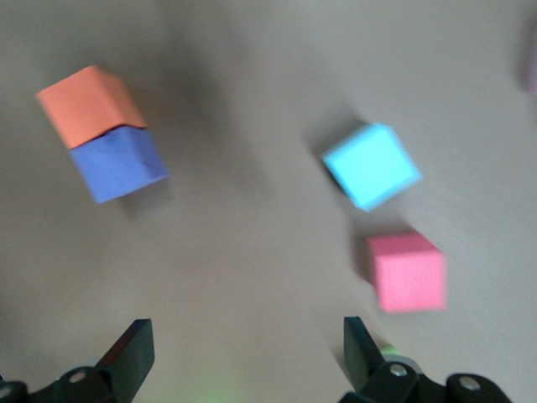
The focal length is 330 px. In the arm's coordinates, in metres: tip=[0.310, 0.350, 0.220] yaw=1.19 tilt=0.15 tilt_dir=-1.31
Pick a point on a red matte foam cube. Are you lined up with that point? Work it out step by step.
Red matte foam cube: at (90, 102)
Spot straight below the gripper: (282, 215)
Error right in the picture ~ -0.180 m
Error up in the picture ~ 0.124 m
Picture right, in the arm's axes = (cos(yaw), sin(yaw)) = (cos(1.19), sin(1.19)) = (0.372, 0.928)
Picture up, in the arm's axes = (-sin(yaw), cos(yaw)) = (-0.928, 0.372)
Move = error right * picture right + error up * picture up = -0.180 * (0.372, 0.928) + 0.124 * (-0.928, 0.372) = (-0.182, -0.121) m
New position = tip + move = (0.310, 0.350) + (-0.182, -0.121) = (0.128, 0.229) m
Length of the move = sqrt((-0.182)**2 + (-0.121)**2) = 0.219 m
Lined up (within 0.02 m)? 0.219 >= 0.02, so no
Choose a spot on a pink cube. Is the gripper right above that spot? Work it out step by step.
Pink cube: at (409, 264)
Spot straight below the gripper: (282, 215)
Error right in the picture ~ 0.128 m
Error up in the picture ~ -0.032 m
Picture right, in the arm's axes = (cos(yaw), sin(yaw)) = (cos(1.19), sin(1.19)) = (0.372, 0.928)
Picture up, in the arm's axes = (-sin(yaw), cos(yaw)) = (-0.928, 0.372)
Move = error right * picture right + error up * picture up = 0.128 * (0.372, 0.928) + (-0.032) * (-0.928, 0.372) = (0.077, 0.107) m
New position = tip + move = (0.310, 0.350) + (0.077, 0.107) = (0.387, 0.457) m
Length of the move = sqrt(0.077**2 + 0.107**2) = 0.132 m
Lined up (within 0.02 m)? 0.132 >= 0.02, so no
